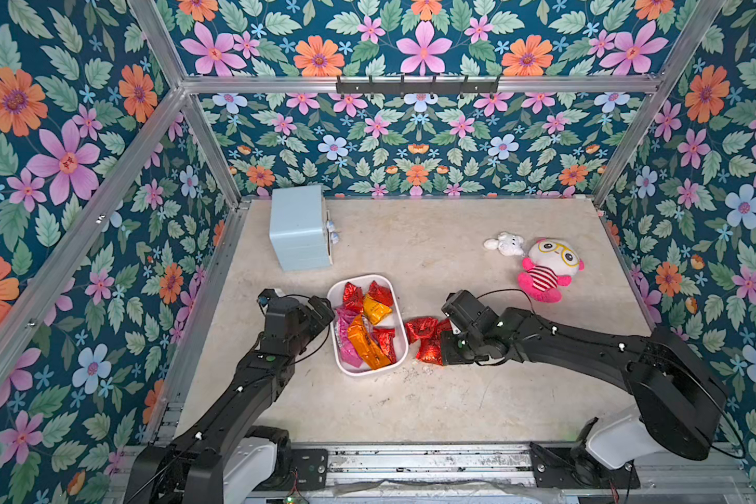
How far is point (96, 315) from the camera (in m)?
0.725
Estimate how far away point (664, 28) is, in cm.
86.5
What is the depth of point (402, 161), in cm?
115.5
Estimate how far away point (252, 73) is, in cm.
93.7
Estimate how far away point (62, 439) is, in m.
0.647
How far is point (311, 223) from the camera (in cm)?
94.4
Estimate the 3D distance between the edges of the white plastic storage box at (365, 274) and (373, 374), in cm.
25.2
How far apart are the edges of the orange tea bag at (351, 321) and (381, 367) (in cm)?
12.0
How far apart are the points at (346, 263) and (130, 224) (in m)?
0.512
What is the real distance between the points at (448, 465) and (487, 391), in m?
0.175
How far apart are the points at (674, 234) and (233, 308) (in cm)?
112.5
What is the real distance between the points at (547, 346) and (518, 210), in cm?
70.5
